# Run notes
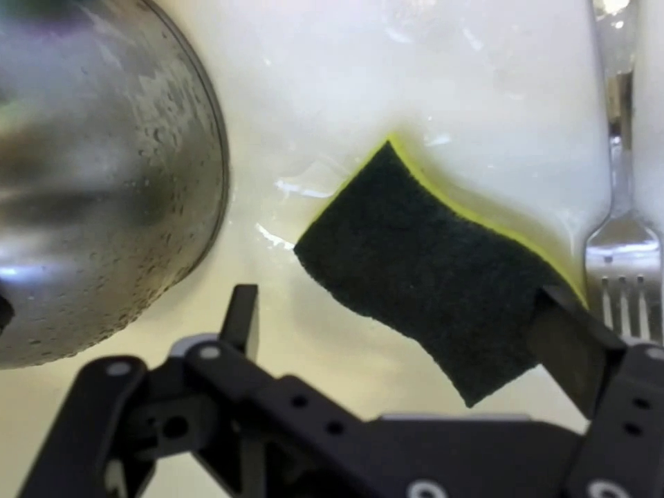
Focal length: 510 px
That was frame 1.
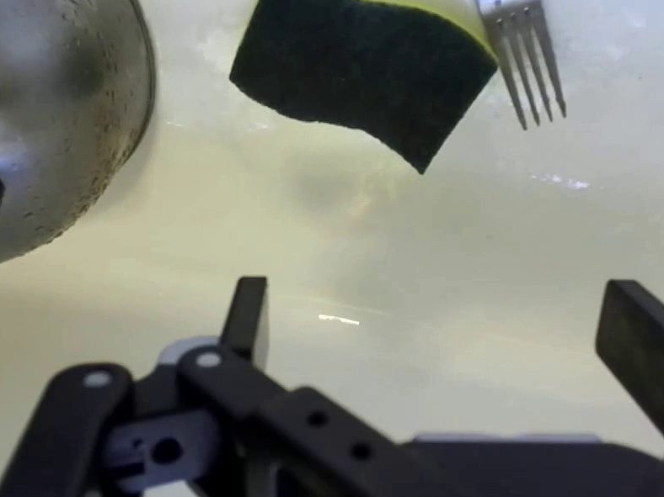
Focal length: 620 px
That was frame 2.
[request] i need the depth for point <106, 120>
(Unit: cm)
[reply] Approximately 28.4 centimetres.
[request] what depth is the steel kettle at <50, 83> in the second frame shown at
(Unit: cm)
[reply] Approximately 25.3 centimetres.
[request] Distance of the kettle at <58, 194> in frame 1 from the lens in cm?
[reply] Approximately 17.5 centimetres.
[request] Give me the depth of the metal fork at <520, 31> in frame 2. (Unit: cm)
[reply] Approximately 29.6 centimetres.
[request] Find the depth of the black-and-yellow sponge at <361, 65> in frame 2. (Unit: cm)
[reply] Approximately 30.7 centimetres.
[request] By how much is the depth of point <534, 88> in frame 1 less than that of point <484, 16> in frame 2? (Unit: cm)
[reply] 9.0 centimetres.
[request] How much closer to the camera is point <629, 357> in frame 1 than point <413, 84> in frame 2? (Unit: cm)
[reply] 18.5 centimetres.
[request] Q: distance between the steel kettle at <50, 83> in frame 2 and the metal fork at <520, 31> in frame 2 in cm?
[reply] Approximately 21.5 centimetres.
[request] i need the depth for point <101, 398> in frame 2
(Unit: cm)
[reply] Approximately 10.1 centimetres.
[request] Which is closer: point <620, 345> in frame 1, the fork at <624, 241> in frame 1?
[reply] Point <620, 345> in frame 1.
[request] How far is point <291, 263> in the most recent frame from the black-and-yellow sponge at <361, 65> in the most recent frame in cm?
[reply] Approximately 14.3 centimetres.
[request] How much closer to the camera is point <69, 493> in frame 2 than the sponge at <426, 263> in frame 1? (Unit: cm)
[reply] 14.8 centimetres.
